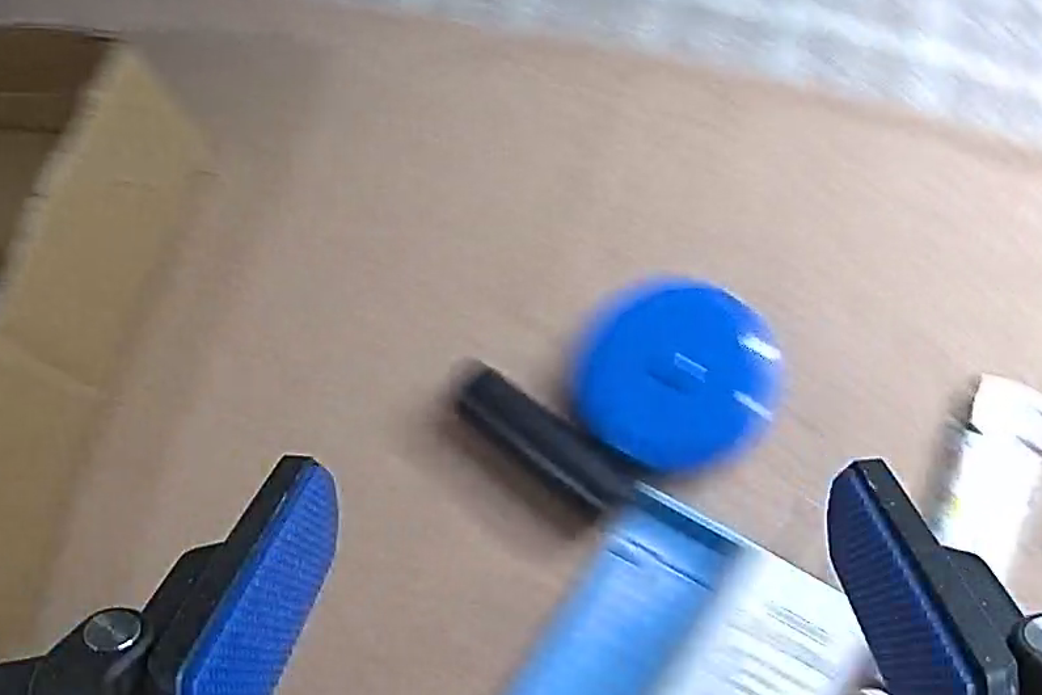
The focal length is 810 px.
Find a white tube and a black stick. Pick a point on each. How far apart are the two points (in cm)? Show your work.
White tube: pixel (990, 460), depth ≈ 17.7 cm
Black stick: pixel (538, 441), depth ≈ 19.5 cm
Gap across the image ≈ 11.2 cm
Depth gap = 19.5 - 17.7 = 1.8 cm
Total distance = √(gap across the image² + depth gap²) = √(11.2² + 1.8²) = 11.3 cm
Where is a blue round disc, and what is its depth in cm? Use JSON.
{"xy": [675, 375], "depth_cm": 19.7}
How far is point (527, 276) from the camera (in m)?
0.233
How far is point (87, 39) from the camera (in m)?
0.232
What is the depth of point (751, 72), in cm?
25.5
